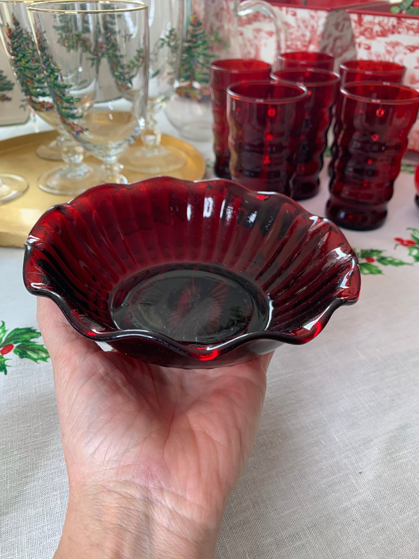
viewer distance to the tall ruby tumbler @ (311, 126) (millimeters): 584
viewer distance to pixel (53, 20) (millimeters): 493
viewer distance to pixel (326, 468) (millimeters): 376
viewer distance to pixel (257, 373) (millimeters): 400
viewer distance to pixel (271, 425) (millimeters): 398
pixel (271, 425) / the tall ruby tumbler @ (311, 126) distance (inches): 11.9
